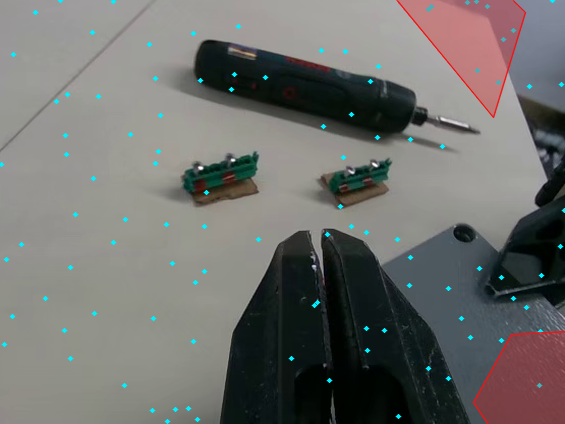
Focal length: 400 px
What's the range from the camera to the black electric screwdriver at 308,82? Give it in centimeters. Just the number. 30.0
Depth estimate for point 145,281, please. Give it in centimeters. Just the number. 19.4
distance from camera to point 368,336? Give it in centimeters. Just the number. 6.1
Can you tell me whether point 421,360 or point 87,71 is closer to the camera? point 421,360
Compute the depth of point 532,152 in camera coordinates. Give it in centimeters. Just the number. 39.4
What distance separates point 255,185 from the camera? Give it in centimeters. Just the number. 25.3
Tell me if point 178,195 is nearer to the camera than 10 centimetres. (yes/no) No
